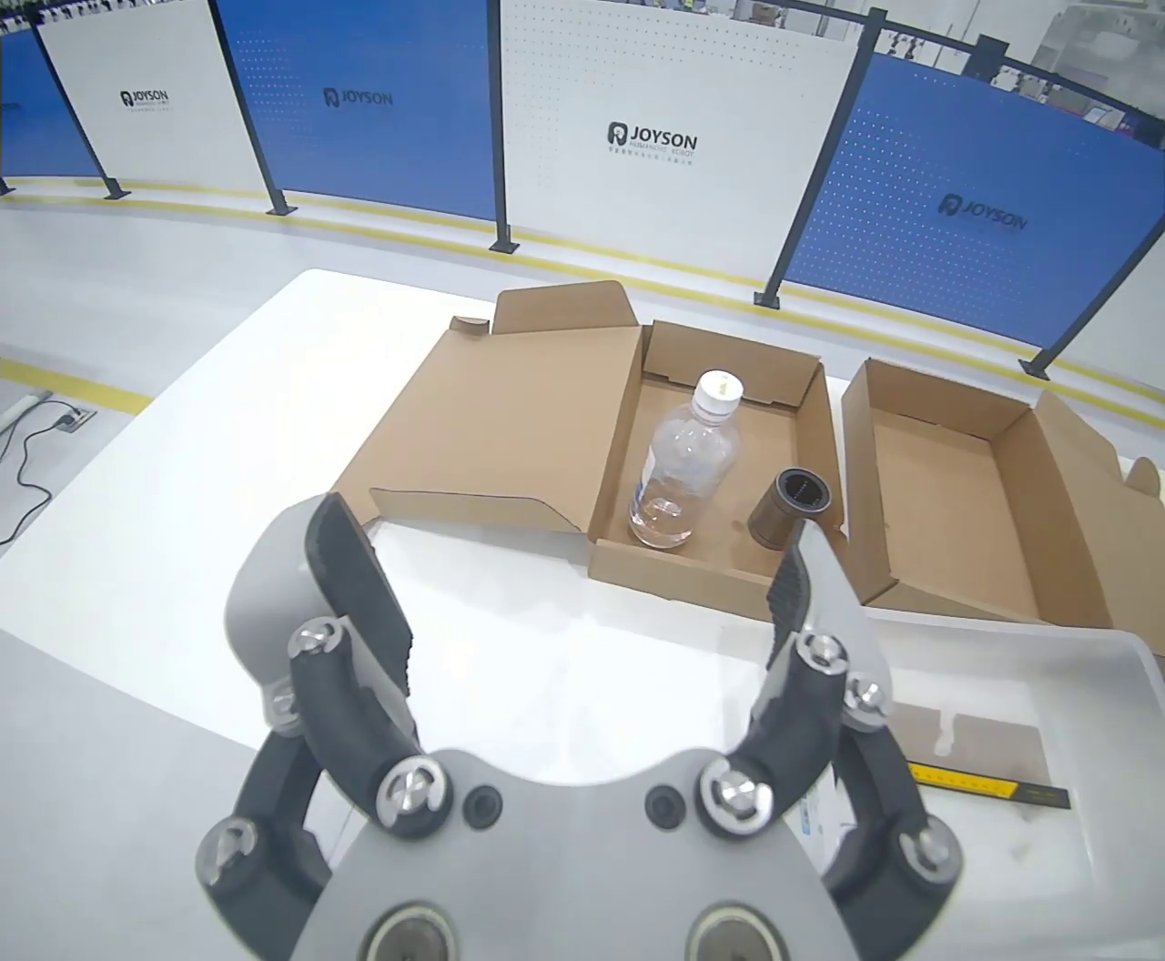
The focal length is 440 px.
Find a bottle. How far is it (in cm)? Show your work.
Location: (693, 449)
Edges: (653, 438), (722, 479)
Apparent size = √((722 − 653)² + (479 − 438)²) = 80 px
Physical size ≈ 6.2 cm
Distance from the camera = focal length × physical size ÷ apparent size = 440 × 6.2 ÷ 80 = 34.1 cm
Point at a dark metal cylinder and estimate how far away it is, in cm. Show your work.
Location: (798, 491)
Edges: (755, 539), (818, 476)
Apparent size = √((818 − 755)² + (539 − 476)²) = 89 px
Physical size ≈ 8.2 cm
Distance from the camera = focal length × physical size ÷ apparent size = 440 × 8.2 ÷ 89 = 40.5 cm
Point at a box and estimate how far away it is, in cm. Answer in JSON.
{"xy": [528, 421], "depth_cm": 45.2}
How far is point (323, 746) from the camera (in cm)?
6.8
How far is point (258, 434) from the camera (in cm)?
47.8
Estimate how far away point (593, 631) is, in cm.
37.5
